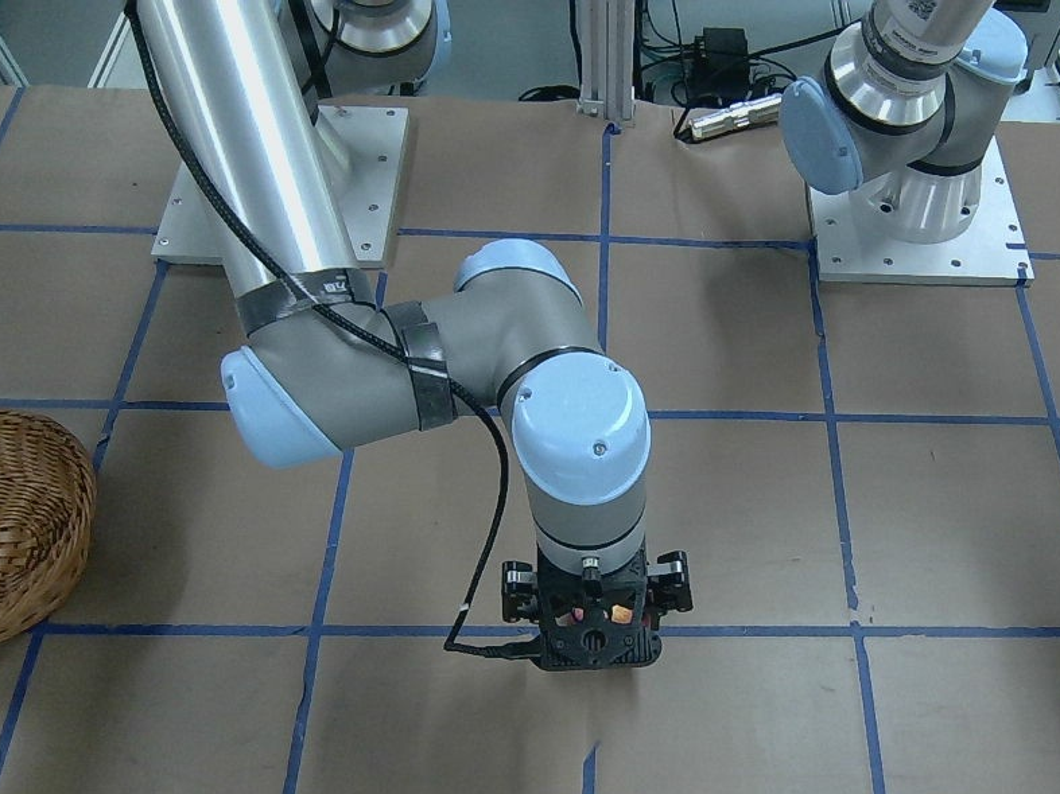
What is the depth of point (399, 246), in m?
1.069
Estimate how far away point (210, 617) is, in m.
0.840
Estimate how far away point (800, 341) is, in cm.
103.4
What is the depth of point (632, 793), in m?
0.783
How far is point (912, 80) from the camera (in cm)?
83.0
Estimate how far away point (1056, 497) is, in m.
0.947
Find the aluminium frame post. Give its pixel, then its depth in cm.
(604, 28), 109.0 cm
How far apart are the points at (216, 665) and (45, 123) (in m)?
0.774
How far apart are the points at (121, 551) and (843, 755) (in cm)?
68.3
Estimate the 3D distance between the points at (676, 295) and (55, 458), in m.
0.631
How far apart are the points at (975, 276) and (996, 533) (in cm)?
33.3
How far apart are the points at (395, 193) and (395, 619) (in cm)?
53.5
